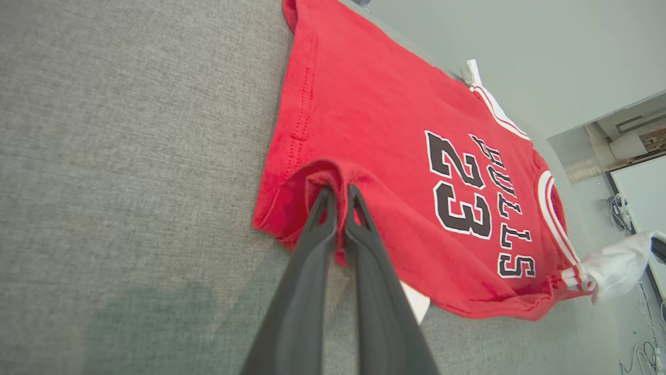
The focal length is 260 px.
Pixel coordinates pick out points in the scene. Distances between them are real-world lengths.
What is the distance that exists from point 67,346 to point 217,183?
78 mm

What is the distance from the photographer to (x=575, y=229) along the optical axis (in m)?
0.412

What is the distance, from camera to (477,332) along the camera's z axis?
19.0cm

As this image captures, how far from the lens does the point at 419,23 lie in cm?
59.1

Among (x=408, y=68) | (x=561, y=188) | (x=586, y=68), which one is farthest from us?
(x=586, y=68)

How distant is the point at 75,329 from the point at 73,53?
0.115m

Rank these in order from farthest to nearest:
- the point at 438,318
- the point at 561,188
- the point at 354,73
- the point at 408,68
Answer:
the point at 561,188, the point at 408,68, the point at 354,73, the point at 438,318

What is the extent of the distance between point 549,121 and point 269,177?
122.1 cm

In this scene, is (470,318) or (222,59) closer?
(222,59)

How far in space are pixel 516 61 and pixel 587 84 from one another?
32.1 centimetres

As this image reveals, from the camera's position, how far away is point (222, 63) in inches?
5.83

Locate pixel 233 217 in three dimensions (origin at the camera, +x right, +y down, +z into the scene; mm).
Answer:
(-47, 19, 123)

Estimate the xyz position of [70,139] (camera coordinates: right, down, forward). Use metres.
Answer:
(-0.106, -0.016, 0.098)

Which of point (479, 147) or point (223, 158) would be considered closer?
point (223, 158)

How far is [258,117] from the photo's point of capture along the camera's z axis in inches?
5.82

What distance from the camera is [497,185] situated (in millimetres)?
286

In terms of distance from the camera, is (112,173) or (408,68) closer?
(112,173)

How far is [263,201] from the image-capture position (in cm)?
13.0

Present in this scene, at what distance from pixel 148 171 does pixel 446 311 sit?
20.0cm

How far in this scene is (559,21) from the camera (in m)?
0.587

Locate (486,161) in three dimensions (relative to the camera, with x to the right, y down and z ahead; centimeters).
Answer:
(17.8, -2.1, 29.1)

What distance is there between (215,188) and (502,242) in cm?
26.8

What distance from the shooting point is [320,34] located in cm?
20.6
